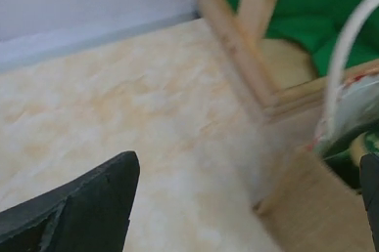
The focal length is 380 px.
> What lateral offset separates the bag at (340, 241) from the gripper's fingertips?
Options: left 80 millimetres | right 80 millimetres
right 80 millimetres
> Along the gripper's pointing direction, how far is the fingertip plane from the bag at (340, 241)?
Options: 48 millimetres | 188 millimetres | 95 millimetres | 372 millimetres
48 millimetres
